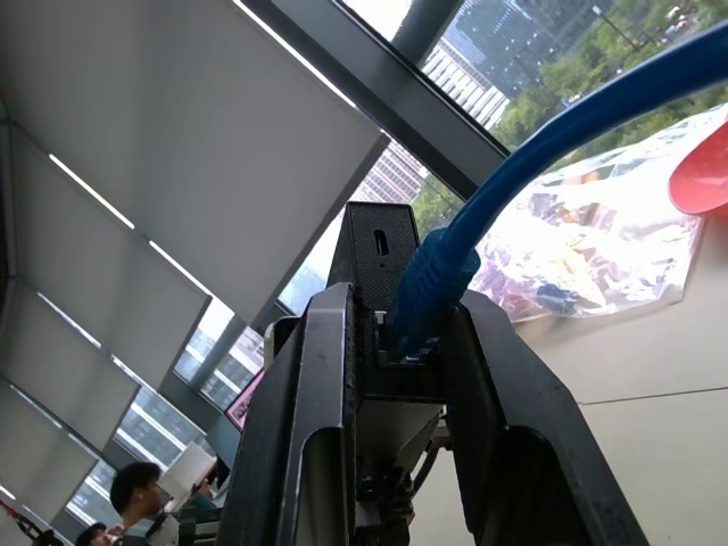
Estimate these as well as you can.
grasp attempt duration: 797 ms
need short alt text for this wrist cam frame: Gripper and blue cable in a tilted office view
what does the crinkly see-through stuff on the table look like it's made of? It looks like thin, clear plastic.
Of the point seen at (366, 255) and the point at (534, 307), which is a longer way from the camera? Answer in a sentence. The point at (534, 307) is further.
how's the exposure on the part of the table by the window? Very bright, partly washed out
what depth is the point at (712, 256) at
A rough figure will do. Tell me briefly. About 36 cm from the camera.
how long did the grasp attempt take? The grasp attempt took 797 ms.
